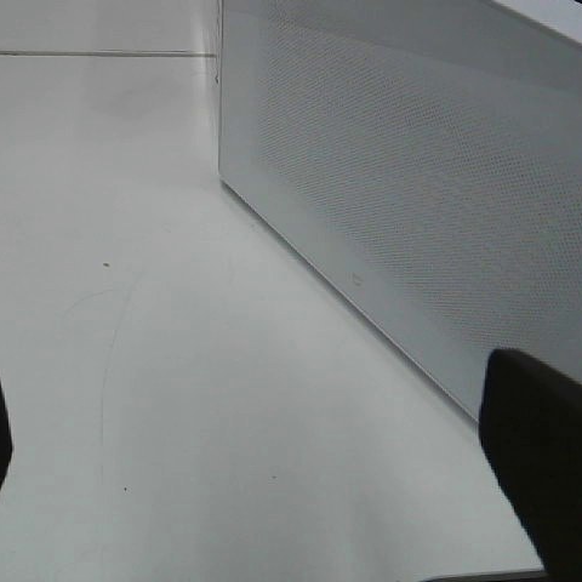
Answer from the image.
the white microwave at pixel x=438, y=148 offset from fingertips along pointing direction: 8.7 inches
the white microwave up/down from approach axis (gripper frame): up by 0.6 inches
sideways move to the white microwave: right by 4.2 inches
